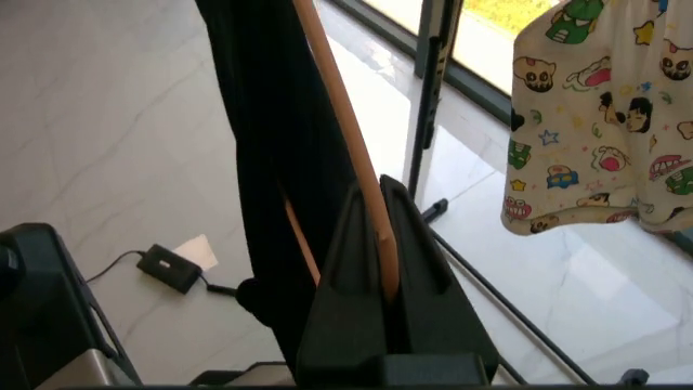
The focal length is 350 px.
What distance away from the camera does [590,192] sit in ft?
1.791

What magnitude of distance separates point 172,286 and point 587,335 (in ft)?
4.559

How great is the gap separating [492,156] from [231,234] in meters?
1.114

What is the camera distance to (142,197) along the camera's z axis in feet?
4.607

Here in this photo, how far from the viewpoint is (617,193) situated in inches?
21.72

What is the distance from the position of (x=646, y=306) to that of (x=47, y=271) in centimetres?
156.1

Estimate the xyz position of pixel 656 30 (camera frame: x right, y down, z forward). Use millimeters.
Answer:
(311, -164, 343)

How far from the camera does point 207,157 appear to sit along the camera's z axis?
1499 millimetres

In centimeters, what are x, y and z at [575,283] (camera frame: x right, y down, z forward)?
(79.9, 30.4, 119.5)

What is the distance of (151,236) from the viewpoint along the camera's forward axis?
4.310 feet

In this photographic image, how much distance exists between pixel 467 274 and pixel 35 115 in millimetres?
2117

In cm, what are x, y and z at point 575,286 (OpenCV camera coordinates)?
(79.5, 31.3, 118.9)

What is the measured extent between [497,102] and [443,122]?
25.3cm

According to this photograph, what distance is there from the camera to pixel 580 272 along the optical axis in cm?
121.4

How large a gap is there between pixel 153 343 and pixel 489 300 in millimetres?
1128

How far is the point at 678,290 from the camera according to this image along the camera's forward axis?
1151 millimetres

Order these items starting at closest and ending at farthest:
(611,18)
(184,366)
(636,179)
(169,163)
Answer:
(611,18)
(636,179)
(184,366)
(169,163)

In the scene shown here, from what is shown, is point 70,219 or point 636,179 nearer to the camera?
point 636,179

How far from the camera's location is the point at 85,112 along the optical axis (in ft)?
5.487

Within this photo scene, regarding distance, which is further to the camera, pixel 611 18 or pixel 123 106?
pixel 123 106

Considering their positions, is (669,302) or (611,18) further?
(669,302)

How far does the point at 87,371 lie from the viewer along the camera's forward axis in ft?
1.143

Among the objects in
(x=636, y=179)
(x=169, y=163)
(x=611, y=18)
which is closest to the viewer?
(x=611, y=18)
